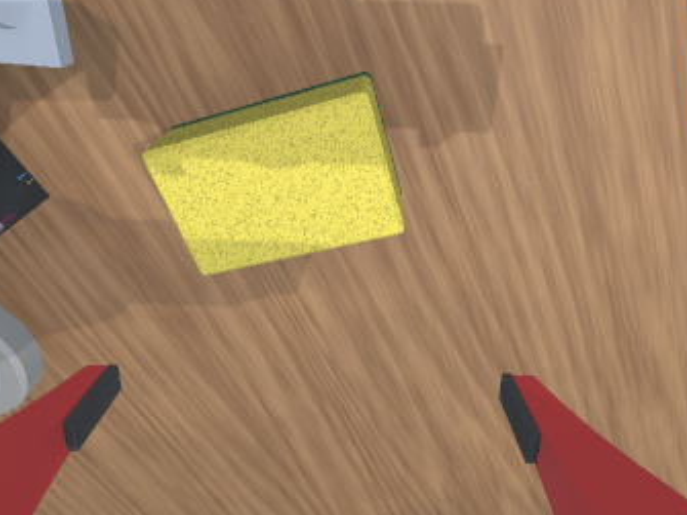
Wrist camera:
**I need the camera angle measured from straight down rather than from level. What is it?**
Roughly 33°

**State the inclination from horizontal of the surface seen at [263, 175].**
Roughly 0°

